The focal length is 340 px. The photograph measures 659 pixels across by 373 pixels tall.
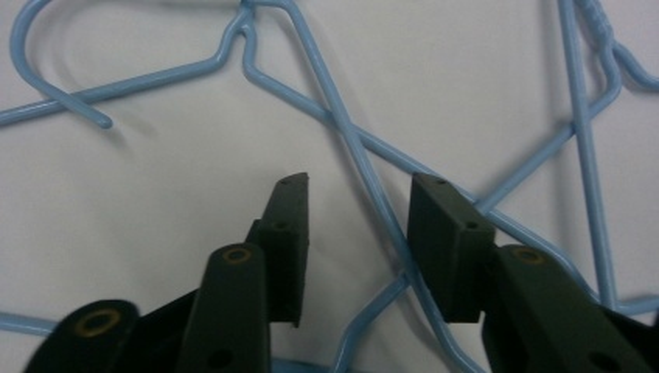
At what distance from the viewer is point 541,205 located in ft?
0.388

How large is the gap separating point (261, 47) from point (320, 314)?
0.100 meters

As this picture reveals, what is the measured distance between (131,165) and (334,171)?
7.3 cm

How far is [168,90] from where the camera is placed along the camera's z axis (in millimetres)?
125

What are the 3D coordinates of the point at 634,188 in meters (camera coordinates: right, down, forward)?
(0.109, 0.001, 0.119)

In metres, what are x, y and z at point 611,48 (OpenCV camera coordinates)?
(0.107, -0.052, 0.127)

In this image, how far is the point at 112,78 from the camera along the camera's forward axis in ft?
0.413

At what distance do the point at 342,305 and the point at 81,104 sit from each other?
118 mm

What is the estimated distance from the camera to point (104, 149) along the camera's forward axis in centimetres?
12.2

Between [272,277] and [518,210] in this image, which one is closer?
[272,277]

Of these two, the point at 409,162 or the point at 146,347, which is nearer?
the point at 146,347

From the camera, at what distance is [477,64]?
0.127 m

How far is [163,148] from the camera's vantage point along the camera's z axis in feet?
0.399

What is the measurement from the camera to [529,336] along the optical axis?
0.051 meters

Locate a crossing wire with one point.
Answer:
(366,167)

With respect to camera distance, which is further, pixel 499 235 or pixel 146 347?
pixel 499 235

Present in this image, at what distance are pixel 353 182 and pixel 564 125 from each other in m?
0.081

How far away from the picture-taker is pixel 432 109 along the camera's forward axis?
124 mm
